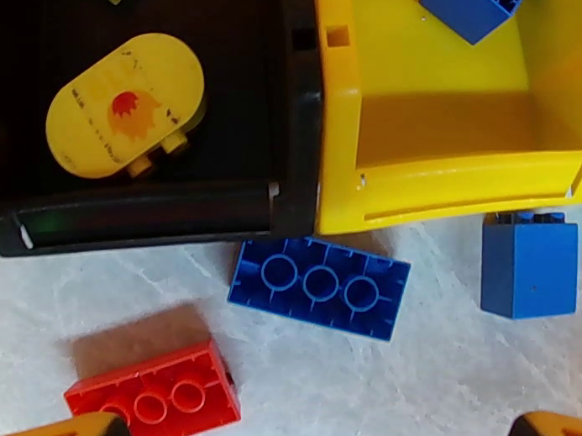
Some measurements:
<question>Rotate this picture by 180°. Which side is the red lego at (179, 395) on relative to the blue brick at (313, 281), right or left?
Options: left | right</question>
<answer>right</answer>
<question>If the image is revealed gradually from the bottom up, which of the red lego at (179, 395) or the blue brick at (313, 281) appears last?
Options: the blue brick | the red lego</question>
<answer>the blue brick</answer>
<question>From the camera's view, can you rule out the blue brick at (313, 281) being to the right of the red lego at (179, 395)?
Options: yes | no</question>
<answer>no</answer>
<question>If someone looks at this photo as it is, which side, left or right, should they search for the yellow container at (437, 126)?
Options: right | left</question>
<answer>right</answer>
